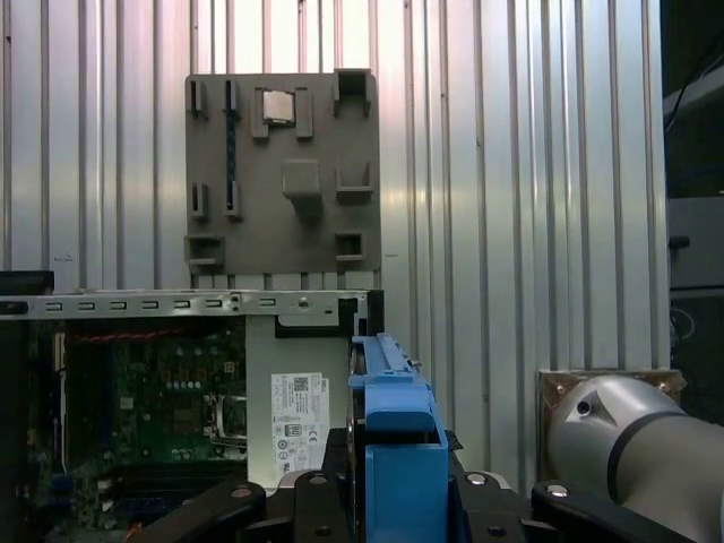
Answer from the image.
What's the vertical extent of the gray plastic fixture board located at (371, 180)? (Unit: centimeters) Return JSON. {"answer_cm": 14.6}
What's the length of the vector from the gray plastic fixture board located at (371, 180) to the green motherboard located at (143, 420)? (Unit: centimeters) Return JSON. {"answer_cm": 34.3}
